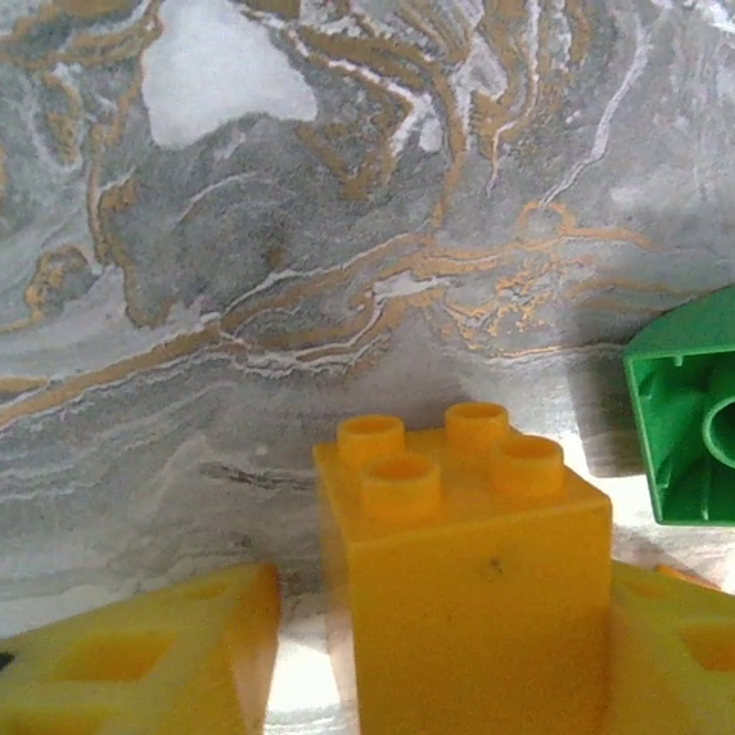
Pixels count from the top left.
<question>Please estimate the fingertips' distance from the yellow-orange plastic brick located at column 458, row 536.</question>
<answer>3.1 cm.</answer>
